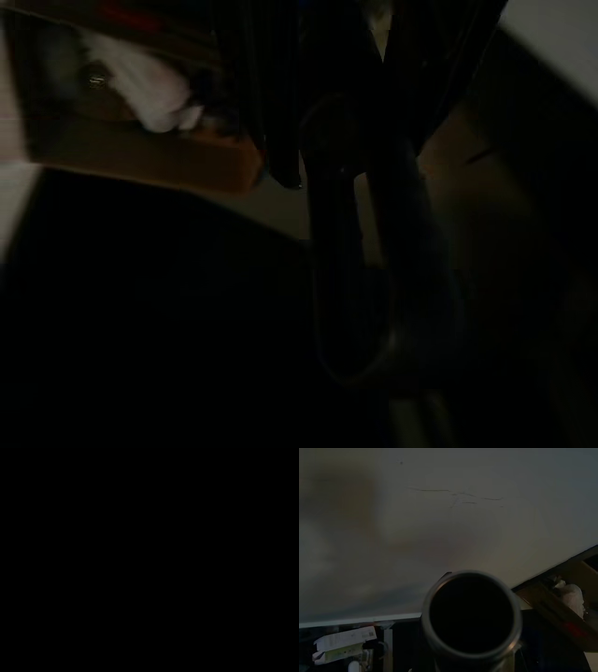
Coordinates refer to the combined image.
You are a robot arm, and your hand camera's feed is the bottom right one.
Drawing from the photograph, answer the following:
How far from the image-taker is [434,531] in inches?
6.95

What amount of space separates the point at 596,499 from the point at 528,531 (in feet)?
0.216

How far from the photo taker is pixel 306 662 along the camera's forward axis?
500mm

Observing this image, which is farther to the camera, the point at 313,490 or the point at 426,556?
the point at 426,556

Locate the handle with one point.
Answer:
(471, 618)

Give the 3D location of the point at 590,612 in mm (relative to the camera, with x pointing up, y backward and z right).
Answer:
(-245, -870, 675)

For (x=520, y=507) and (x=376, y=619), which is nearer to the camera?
(x=520, y=507)

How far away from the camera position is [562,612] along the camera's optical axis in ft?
2.545

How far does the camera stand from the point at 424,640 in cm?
7.1

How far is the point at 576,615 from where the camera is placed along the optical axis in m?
0.742

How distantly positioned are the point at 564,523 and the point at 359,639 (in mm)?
614

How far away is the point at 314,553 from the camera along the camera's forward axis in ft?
0.582

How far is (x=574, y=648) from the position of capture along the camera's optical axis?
832 millimetres

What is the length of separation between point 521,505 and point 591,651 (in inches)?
38.15

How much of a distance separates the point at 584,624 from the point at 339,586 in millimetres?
884

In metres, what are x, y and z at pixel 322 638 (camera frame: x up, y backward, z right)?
(-0.229, -0.537, -0.368)

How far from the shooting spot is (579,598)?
81.3cm

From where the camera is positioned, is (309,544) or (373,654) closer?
(309,544)
